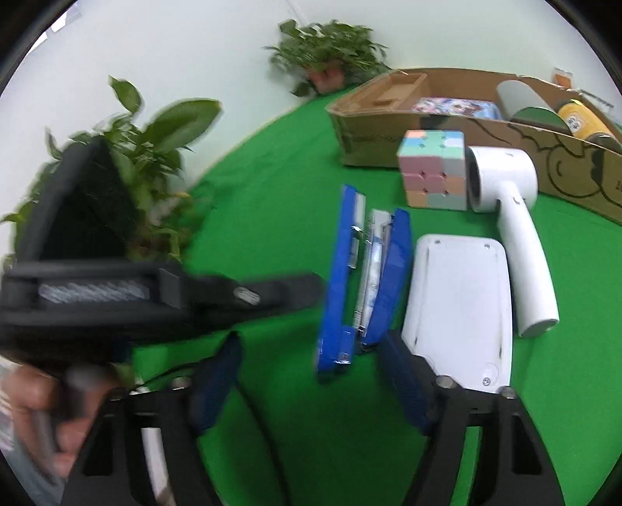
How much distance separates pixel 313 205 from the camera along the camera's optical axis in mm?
287

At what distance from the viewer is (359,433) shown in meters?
0.118

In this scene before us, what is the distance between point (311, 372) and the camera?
15.7 cm

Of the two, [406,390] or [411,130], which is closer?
[406,390]

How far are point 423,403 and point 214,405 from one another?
2.89 inches

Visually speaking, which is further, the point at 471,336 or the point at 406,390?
the point at 471,336

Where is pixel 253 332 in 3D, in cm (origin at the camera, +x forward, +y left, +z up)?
(19.6, 4.8, -5.3)

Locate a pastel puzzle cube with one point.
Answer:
(434, 169)

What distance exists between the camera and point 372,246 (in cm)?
16.8

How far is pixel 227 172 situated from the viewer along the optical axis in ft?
1.865

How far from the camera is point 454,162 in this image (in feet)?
0.514

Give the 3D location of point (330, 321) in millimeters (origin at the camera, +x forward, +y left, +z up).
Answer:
(141, -12, -30)

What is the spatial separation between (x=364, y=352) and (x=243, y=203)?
12.63 inches

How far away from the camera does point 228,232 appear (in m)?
0.337

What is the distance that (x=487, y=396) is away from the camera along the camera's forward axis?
0.061 metres

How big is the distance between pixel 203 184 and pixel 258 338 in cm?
58.0

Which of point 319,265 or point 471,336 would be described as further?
point 319,265

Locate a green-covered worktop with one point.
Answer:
[296, 164]

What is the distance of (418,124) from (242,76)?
2.592ft
